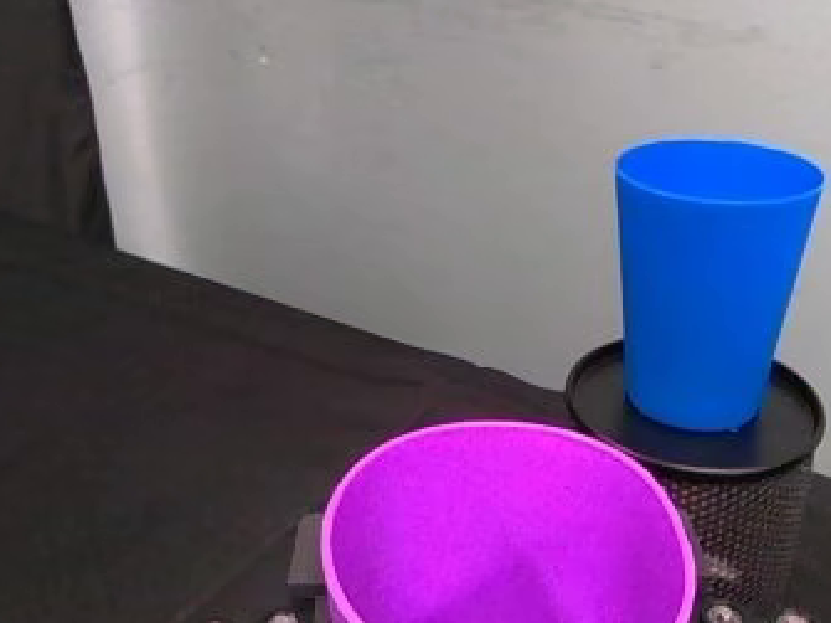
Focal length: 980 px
Looking through the camera, the purple cup at 509,564 is about 16.3 centimeters away.
Side to side, the width of the blue cup at 713,214 is about 5.0 centimeters.
Physically, the blue cup at 713,214 is about 9.5 centimeters in length.
The range from the camera to the blue cup at 713,214 is 27.6 centimeters.
